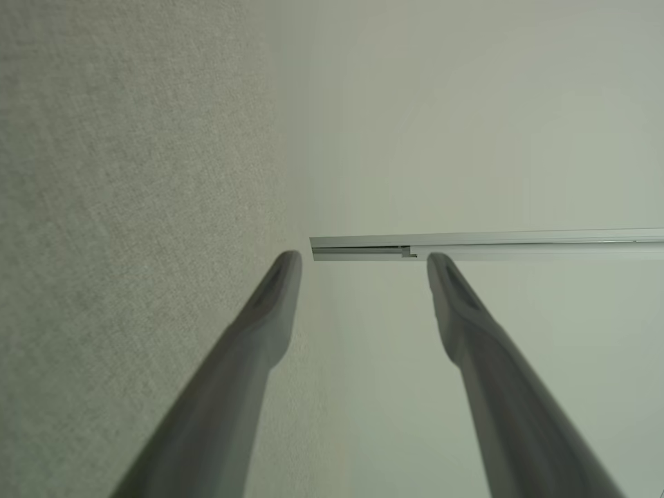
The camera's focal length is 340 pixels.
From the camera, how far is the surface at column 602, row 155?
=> approximately 568 millimeters
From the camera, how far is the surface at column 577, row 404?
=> approximately 789 millimeters
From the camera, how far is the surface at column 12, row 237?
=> approximately 123 millimeters
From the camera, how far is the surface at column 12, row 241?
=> approximately 123 millimeters
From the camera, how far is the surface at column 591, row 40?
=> approximately 499 millimeters
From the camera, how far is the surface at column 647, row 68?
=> approximately 493 millimeters
